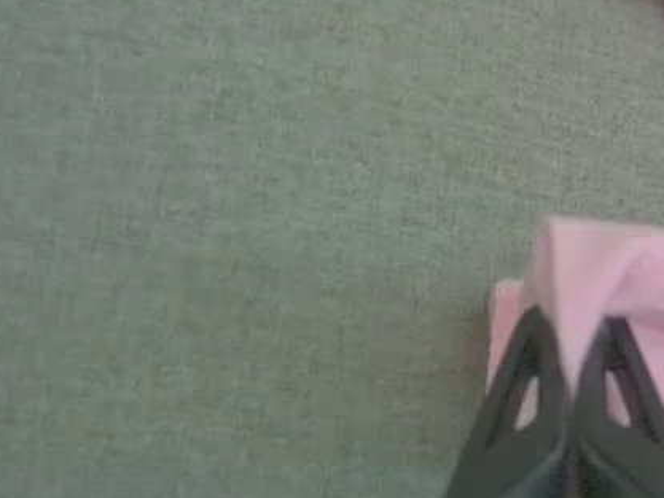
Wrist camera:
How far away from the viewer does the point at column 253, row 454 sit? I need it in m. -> The z-distance from the camera to the point at column 253, row 454 is 0.169 m.
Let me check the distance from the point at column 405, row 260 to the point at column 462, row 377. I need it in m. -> The straight-line distance between the point at column 405, row 260 and the point at column 462, row 377 is 0.030 m.
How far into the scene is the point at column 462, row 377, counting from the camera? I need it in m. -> From where the picture was taken, the point at column 462, row 377 is about 0.177 m away.
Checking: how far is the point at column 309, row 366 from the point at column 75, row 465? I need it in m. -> The direct distance between the point at column 309, row 366 and the point at column 75, row 465 works out to 0.047 m.
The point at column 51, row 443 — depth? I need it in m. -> Along the camera's viewing axis, the point at column 51, row 443 is 0.166 m out.
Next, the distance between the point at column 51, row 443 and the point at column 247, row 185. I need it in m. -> Going straight from the point at column 51, row 443 to the point at column 247, row 185 covers 0.063 m.
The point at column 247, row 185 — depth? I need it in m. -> In camera coordinates, the point at column 247, row 185 has a depth of 0.181 m.
